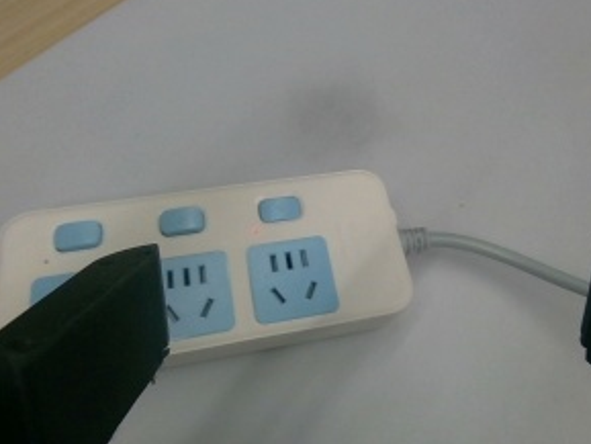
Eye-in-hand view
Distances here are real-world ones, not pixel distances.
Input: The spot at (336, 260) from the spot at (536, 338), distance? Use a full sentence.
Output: A string stretched from the spot at (336, 260) to the spot at (536, 338) would measure 10.9 cm.
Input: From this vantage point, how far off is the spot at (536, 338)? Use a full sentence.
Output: In camera coordinates, the spot at (536, 338) has a depth of 20.5 cm.
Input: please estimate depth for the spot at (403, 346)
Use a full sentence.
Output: From the viewpoint of this photo, the spot at (403, 346) is 20.4 cm away.
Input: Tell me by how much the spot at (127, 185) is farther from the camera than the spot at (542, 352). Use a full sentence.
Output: The depth gap between the spot at (542, 352) and the farther spot at (127, 185) is 3.5 cm.
